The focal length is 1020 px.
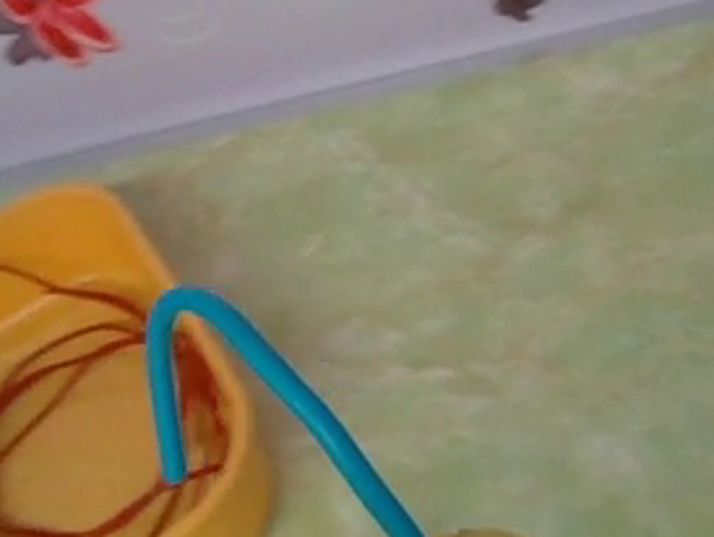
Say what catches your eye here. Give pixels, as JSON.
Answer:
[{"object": "blue strand", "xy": [303, 415]}]

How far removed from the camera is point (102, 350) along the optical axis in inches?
21.78

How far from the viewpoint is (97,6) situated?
0.633 meters

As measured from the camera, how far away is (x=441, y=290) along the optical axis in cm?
52.5

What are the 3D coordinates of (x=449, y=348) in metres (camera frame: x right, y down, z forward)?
(0.046, 0.038, 0.500)

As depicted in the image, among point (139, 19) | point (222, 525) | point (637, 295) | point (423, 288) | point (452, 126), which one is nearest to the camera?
point (222, 525)

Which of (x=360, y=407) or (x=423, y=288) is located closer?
(x=360, y=407)

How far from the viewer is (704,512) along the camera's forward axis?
41.1 centimetres

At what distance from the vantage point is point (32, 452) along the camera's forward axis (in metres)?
0.528

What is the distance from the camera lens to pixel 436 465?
1.515 ft

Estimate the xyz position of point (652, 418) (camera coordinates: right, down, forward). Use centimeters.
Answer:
(13.0, 6.6, 44.3)

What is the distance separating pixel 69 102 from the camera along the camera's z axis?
0.687m

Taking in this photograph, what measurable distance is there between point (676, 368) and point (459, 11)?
29.0 centimetres

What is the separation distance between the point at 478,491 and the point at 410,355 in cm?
8.2

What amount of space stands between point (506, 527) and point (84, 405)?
23.1 centimetres

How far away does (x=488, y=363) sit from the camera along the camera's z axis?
0.488 m

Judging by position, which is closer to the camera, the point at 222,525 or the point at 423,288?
the point at 222,525

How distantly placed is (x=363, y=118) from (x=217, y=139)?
0.319ft
